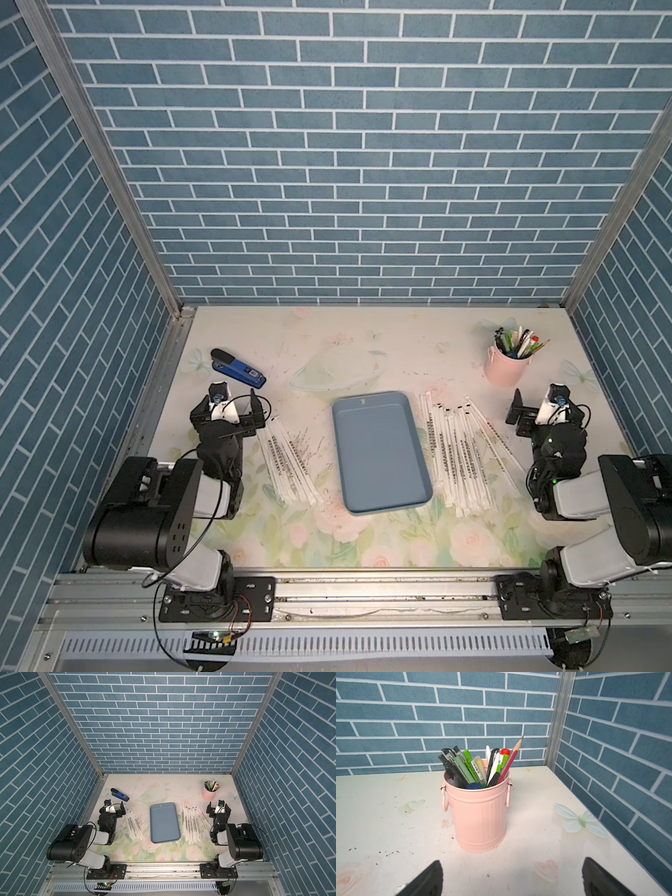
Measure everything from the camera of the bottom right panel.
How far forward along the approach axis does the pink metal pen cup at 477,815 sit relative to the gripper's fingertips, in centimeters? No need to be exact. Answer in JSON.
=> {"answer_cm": 9}
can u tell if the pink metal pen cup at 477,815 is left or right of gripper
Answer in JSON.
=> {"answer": "left"}
